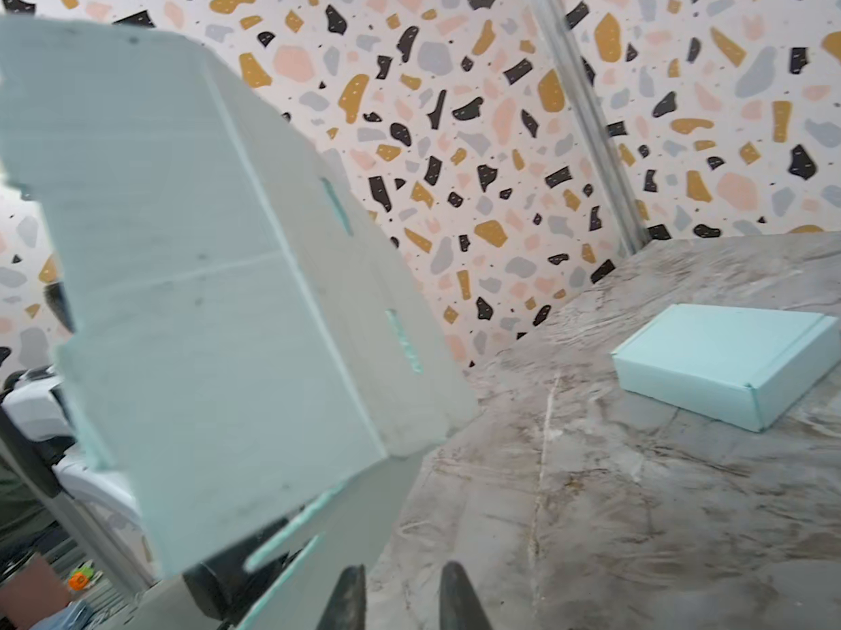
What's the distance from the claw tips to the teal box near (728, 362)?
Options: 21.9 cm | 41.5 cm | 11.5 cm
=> 41.5 cm
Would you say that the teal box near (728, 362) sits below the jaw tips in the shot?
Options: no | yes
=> no
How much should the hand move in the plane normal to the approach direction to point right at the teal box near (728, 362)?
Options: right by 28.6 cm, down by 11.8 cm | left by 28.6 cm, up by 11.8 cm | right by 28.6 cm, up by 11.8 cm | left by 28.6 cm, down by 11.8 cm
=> right by 28.6 cm, down by 11.8 cm
